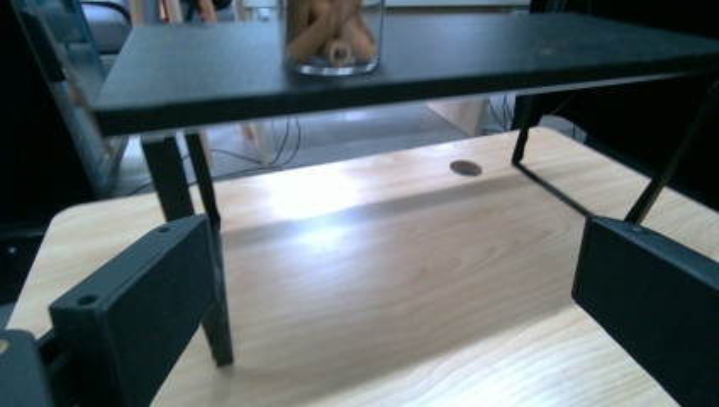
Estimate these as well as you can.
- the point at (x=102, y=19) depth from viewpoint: 2.311 m
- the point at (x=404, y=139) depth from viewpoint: 2.037 m
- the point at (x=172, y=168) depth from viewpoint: 0.197 m
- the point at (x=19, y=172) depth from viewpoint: 1.099 m
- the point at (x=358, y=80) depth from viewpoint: 0.208 m
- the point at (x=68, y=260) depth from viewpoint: 0.387 m
